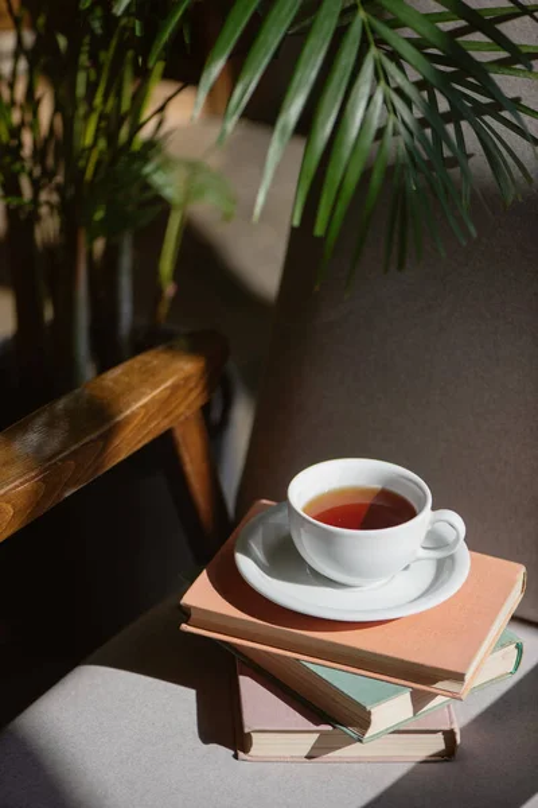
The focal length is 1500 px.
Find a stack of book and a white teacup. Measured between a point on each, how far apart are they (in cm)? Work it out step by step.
Stack of book: at (357, 667), depth ≈ 95.9 cm
White teacup: at (370, 543), depth ≈ 94.2 cm
Difference across the image ≈ 8.1 cm
Depth difference = 95.9 − 94.2 = 1.7 cm
Straight-line distance = √(difference across the image² + depth difference²) = √(8.1² + 1.7²) = 8.3 cm
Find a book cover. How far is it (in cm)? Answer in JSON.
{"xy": [365, 645], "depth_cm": 94.9}
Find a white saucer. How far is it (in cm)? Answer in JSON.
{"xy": [332, 597], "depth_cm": 98.1}
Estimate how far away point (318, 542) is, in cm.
95.6
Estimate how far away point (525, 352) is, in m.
1.05
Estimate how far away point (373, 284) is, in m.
1.08
